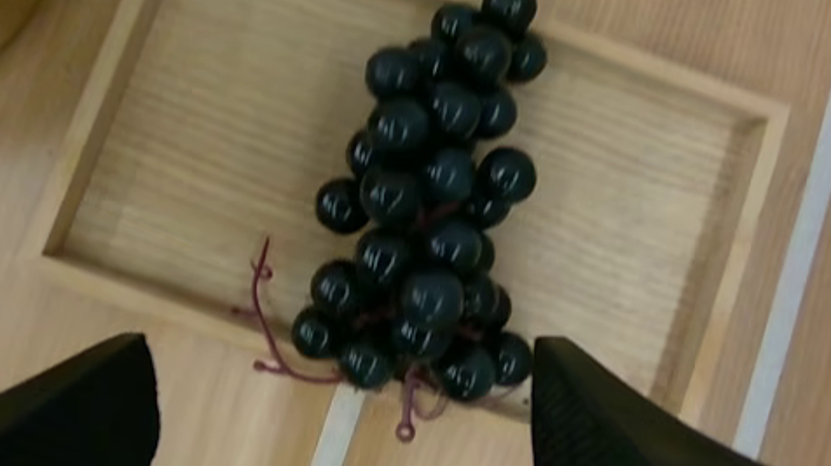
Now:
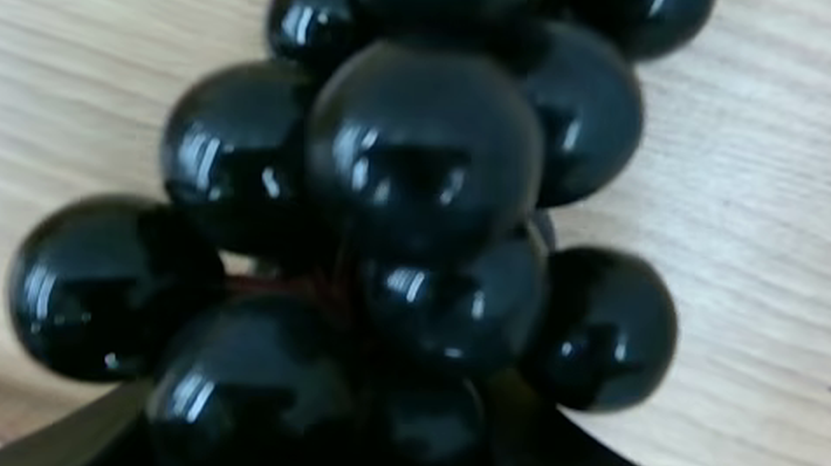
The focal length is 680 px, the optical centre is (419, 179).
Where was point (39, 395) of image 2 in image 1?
[204, 300]
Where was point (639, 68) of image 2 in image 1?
[518, 143]
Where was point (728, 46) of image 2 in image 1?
[557, 135]
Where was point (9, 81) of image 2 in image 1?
[221, 133]
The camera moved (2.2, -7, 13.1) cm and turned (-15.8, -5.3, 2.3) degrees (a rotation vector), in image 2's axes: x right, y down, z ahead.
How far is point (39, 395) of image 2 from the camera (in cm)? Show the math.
Same point in image 1: (204, 300)
Lens distortion: small
Without the rotation = (204, 300) rotated by (15.8, 5.3, -2.3) degrees = (275, 117)
Shift in y = 117 − 395 = -278 px
Pixels from centre = 117 − 179 = -62 px
Depth = (focal length × move down − pixels from centre × move ahead) / shift = (680 × (-7) − (-62) × 13.1) / (-278) = (-4760 − (-812.2)) / (-278) = -3947.8 / (-278) = 14.2 cm
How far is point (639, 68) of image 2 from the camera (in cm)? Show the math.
Same point in image 1: (518, 143)
Lens distortion: small
Without the rotation = (518, 143) rotated by (15.8, 5.3, -2.3) degrees = (586, -61)
Shift in y = -61 − 68 = -129 px
Pixels from centre = -61 − 179 = -240 px
Depth = (focal length × move down − pixels from centre × move ahead) / shift = (680 × (-7) − (-240) × 13.1) / (-129) = (-4760 − (-3144)) / (-129) = -1616 / (-129) = 12.5 cm
